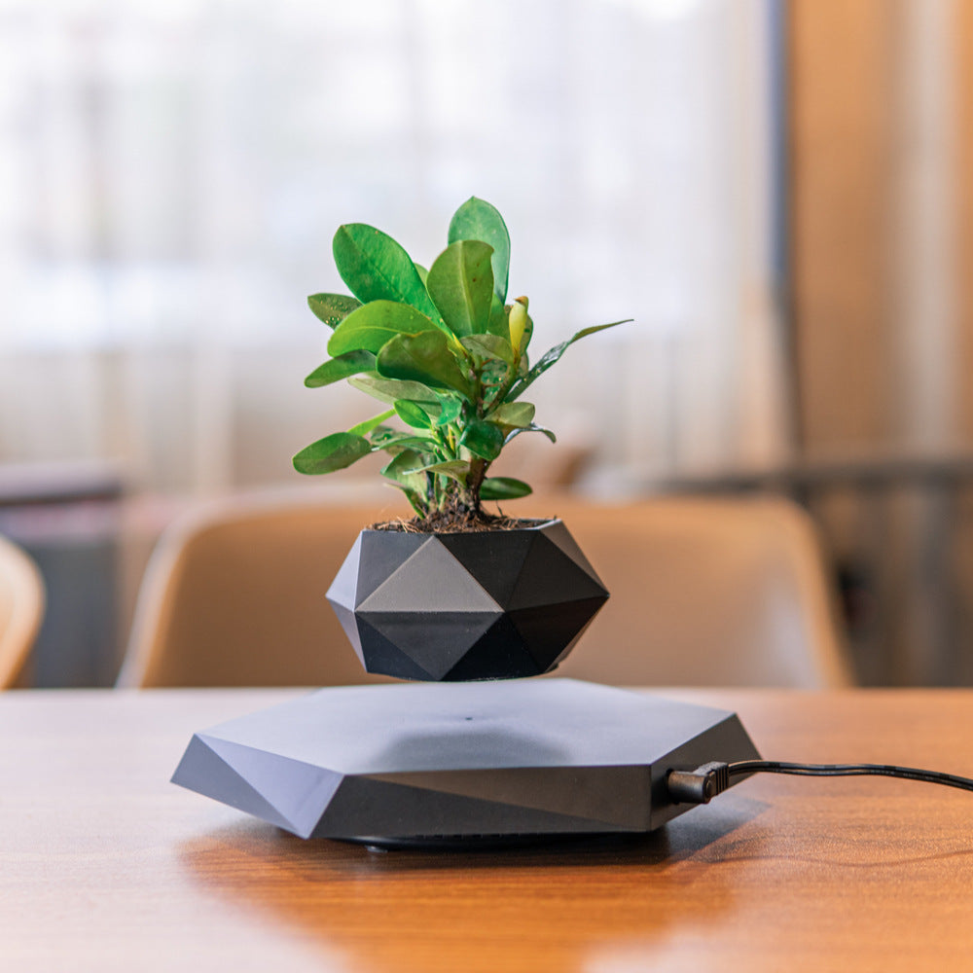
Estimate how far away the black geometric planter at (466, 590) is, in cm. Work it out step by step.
Opposite edges: (332, 607), (609, 593)
Actual size ~ 8.9 cm
Size in pixels = sqrt((609 - 332)**2 + (607 - 593)**2) = 277 px
Focal length ~ 2550 px
Depth = focal length * actual size / size in pixels = 2550 * 8.9 / 277 = 81.9 cm
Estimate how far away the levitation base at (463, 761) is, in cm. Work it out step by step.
Opposite edges: (171, 779), (759, 757)
Actual size ~ 18.7 cm
Size in pixels = sqrt((759 - 171)**2 + (779 - 757)**2) = 588 px
Depth = focal length * actual size / size in pixels = 2550 * 18.7 / 588 = 81.1 cm
